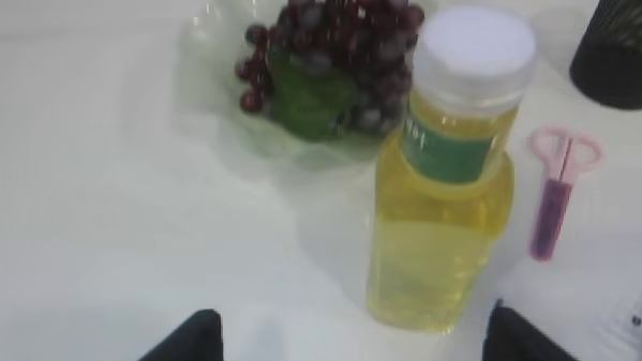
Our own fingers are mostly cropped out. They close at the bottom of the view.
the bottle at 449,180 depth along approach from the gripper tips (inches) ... 4
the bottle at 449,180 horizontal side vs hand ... right
